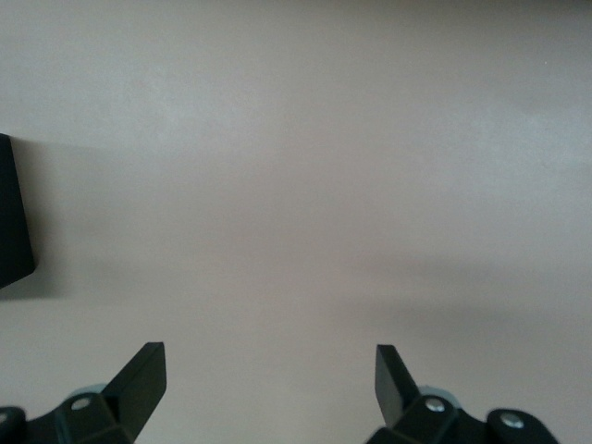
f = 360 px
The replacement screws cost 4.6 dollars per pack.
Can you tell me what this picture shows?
It shows a plain, pale surface with two black gripper fingers at the bottom and part of a dark object at the left edge.
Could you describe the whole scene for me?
A mostly bare, light greyish-beige surface fills the view, with soft shadows and a gentle sheen. Two black gripper fingers with metal screws reach in from the bottom corners. On the left, a black, straight-edged object is partly cut off by the edge of the photo.
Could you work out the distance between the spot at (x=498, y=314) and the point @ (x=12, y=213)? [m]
About 0.764 m.
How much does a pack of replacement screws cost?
4.6 dollars
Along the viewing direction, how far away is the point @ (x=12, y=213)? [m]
0.533 m, roughly.
